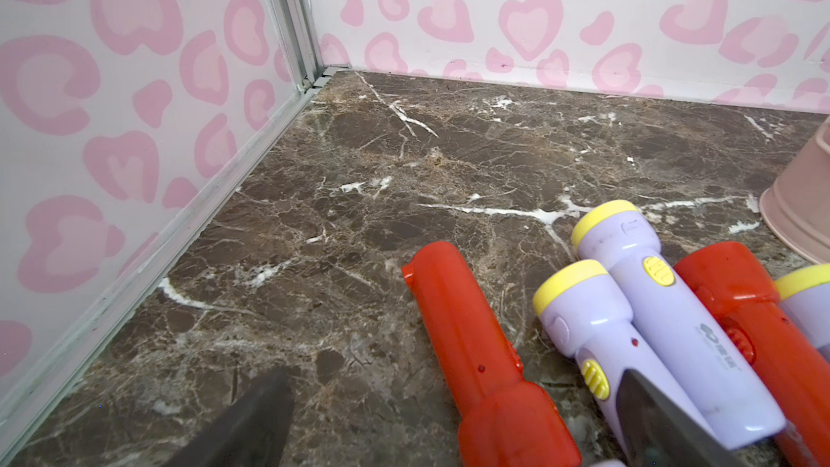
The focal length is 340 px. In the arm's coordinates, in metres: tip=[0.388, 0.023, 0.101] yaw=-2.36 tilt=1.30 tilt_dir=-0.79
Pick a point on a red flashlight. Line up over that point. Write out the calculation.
Red flashlight: pixel (519, 450)
Going straight down, the gripper lands at: (450, 466)
Gap right in the picture ~ 0.025 m
Gap up in the picture ~ -0.003 m
Picture right, in the arm's axes = (cos(yaw), sin(yaw)) = (cos(-2.36), sin(-2.36)) = (-0.710, -0.704)
Picture up, in the arm's axes = (-sin(yaw), cos(yaw)) = (0.704, -0.710)
Move = gap right * picture right + gap up * picture up = 0.025 * (-0.710, -0.704) + (-0.003) * (0.704, -0.710) = (-0.020, -0.015) m
Target = tip + move = (0.388, 0.023) + (-0.020, -0.015) = (0.368, 0.008) m
Length of the move = sqrt((-0.020)**2 + (-0.015)**2) = 0.025 m
Lined up before moving (within 0.02 m)? 0.025 >= 0.02, so no
